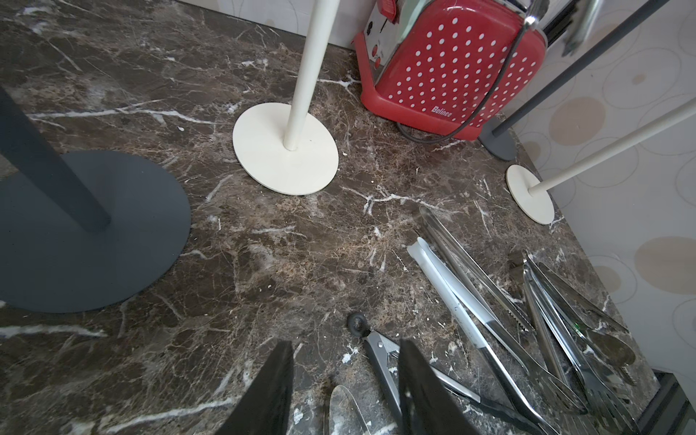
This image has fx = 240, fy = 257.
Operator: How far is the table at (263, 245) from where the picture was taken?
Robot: 0.262 m.
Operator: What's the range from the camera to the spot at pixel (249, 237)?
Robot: 0.259 m.
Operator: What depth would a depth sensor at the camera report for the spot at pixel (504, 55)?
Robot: 0.349 m.
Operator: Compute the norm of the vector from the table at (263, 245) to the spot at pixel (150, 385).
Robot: 0.134 m.
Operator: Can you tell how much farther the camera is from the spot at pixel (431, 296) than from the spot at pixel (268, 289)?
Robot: 0.078 m.
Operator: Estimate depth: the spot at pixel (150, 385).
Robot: 0.185 m.
